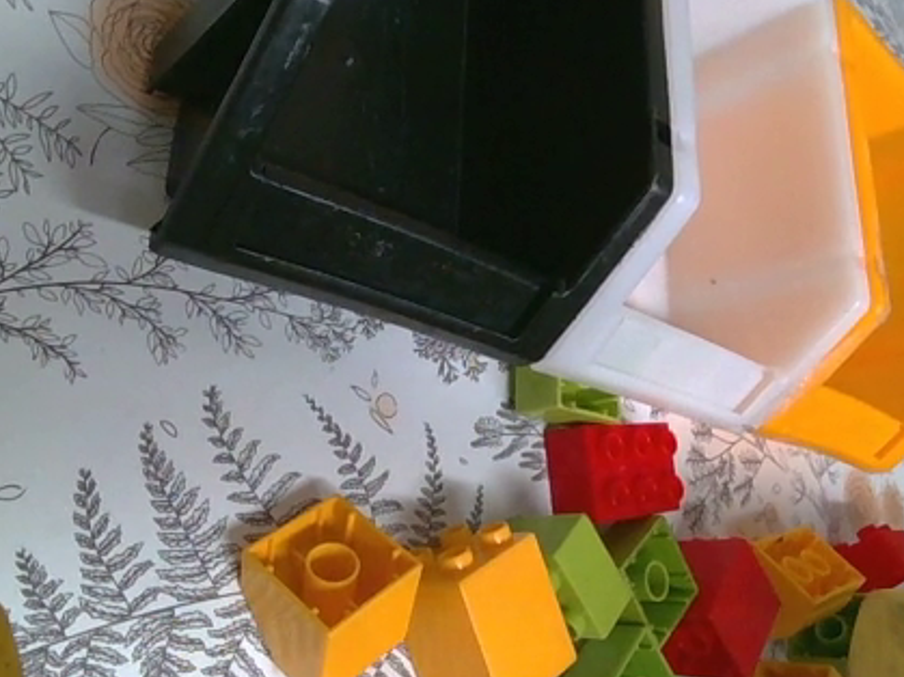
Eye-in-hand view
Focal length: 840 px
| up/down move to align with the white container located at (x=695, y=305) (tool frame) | down 0.071 meters |
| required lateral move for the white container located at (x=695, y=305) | right |
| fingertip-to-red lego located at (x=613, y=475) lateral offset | right 0.063 meters |
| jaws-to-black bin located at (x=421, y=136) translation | left 0.001 meters, up 0.007 meters and forward 0.209 meters |
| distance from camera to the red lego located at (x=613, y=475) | 0.280 meters |
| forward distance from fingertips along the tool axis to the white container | 0.245 meters |
